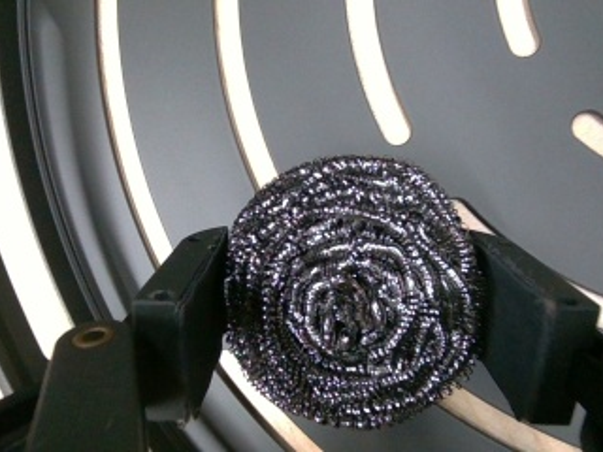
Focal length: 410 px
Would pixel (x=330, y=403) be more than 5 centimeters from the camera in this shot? yes
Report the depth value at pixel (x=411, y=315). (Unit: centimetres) around 6.8 centimeters
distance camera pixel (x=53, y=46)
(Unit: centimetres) around 13.5 centimeters
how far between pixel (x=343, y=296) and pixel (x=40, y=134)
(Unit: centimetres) around 12.3 centimeters
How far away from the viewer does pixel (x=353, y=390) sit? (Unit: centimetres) around 7.0 centimeters
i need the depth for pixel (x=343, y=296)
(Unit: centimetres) around 6.9 centimeters
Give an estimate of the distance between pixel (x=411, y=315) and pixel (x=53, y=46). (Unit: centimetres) around 14.2 centimeters
